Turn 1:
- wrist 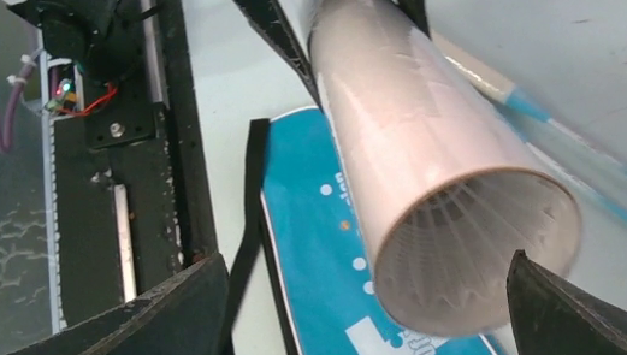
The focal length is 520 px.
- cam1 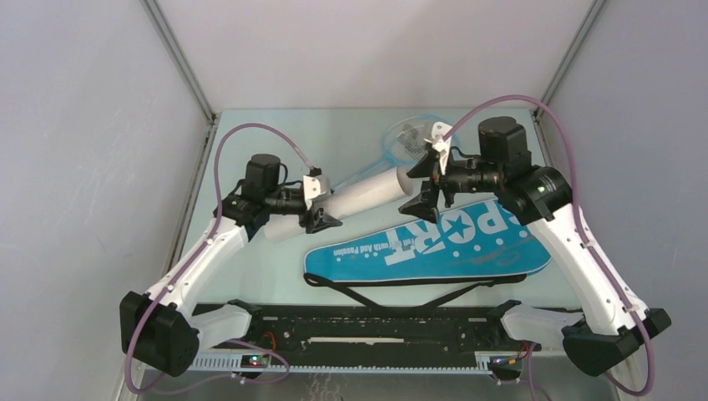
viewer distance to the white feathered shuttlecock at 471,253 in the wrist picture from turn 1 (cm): 18
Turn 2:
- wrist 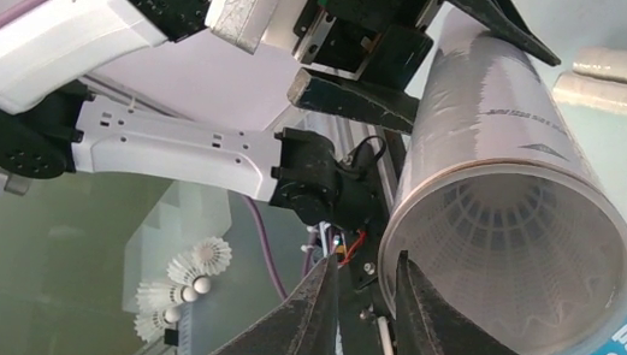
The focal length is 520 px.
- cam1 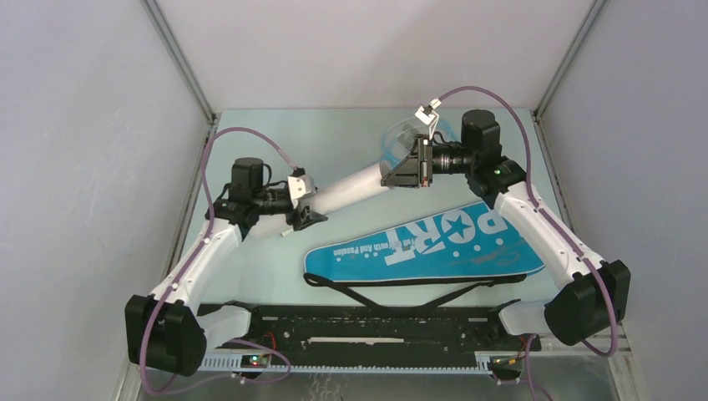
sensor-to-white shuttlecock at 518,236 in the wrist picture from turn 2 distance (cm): 17
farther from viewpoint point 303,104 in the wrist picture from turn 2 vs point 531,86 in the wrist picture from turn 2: point 303,104 in the wrist picture from turn 2
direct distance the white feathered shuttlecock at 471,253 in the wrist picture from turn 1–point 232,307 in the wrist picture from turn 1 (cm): 35
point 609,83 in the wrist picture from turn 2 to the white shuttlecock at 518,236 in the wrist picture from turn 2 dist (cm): 34
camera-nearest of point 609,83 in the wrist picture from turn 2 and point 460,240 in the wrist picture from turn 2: point 460,240 in the wrist picture from turn 2
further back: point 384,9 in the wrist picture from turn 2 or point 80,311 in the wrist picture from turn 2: point 80,311 in the wrist picture from turn 2
